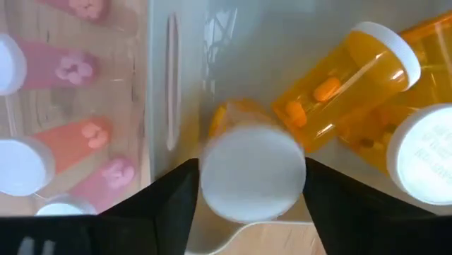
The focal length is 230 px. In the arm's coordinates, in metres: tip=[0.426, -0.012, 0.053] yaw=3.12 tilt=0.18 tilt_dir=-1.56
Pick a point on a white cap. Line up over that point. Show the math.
White cap: pixel (253, 173)
Spot straight below the gripper: (253, 167)
Offset right in the picture ≈ -0.001 m
Offset up in the picture ≈ 0.005 m (measured parallel to the ground, though from here the point appears below the landing spot)
Picture right, in the arm's axes = (cos(yaw), sin(yaw)) = (cos(3.12), sin(3.12)) = (-1.000, 0.022)
Picture up, in the arm's axes = (-sin(yaw), cos(yaw)) = (-0.022, -1.000)
Move = offset right × picture right + offset up × picture up = -0.001 × (-1.000, 0.022) + 0.005 × (-0.022, -1.000) = (0.001, -0.005) m
Target = tip + move = (0.426, -0.012) + (0.001, -0.005) = (0.427, -0.017) m
Length of the move = √(0.001² + (-0.005)²) = 0.005 m
Lined up before the move (within 0.02 m)? 0.005 < 0.02, so yes
